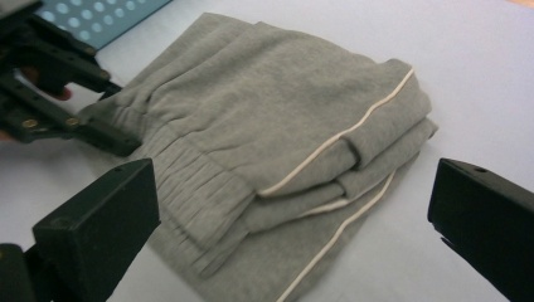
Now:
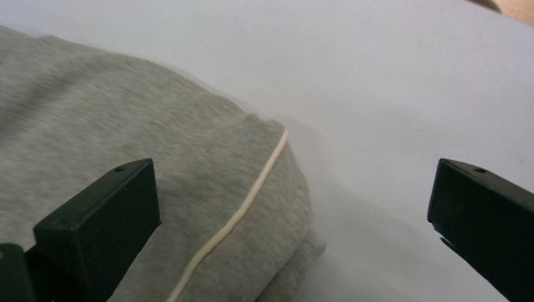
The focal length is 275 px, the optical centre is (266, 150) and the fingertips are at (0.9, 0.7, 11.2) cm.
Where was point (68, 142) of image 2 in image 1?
[262, 79]
